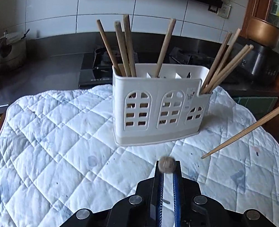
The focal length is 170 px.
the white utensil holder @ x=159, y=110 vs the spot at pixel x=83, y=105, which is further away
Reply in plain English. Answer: When the white utensil holder @ x=159, y=110 and the spot at pixel x=83, y=105 are compared by camera distance, the farther is the spot at pixel x=83, y=105.
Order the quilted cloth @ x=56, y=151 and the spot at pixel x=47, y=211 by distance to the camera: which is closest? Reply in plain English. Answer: Weighing the quilted cloth @ x=56, y=151 against the spot at pixel x=47, y=211 for camera distance, the nearer is the spot at pixel x=47, y=211.
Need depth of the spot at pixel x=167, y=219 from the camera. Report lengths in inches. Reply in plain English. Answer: Seen from the camera, the spot at pixel x=167, y=219 lies at a depth of 8.3 inches.
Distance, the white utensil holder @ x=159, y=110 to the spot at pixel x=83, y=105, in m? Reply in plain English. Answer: Measured in 3D, the distance from the white utensil holder @ x=159, y=110 to the spot at pixel x=83, y=105 is 0.228 meters.
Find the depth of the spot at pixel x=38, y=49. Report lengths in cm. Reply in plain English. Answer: Seen from the camera, the spot at pixel x=38, y=49 lies at a depth of 81.8 centimeters.
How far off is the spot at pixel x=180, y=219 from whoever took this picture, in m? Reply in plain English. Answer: In this image, the depth of the spot at pixel x=180, y=219 is roughly 0.066 meters.
